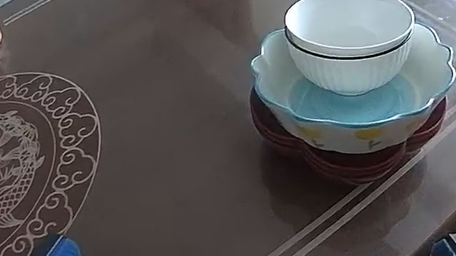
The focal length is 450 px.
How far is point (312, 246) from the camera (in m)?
0.365
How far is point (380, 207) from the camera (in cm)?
38.2
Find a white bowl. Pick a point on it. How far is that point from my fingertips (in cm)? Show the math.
Where the fingertips would meet: at (252, 231), depth ~ 13.1 cm
White bowl: at (349, 20), depth ~ 41.3 cm
Forward = object depth - fingertip depth = 41.3 - 13.1 = 28.2 cm
Right of the fingertips ~ 9.1 cm
Down from the fingertips ~ -12.2 cm
Distance = sqrt(forward**2 + right**2 + down**2) = sqrt(28.2**2 + 9.1**2 + (-12.2)**2) = 32.0 cm
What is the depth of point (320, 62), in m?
0.363
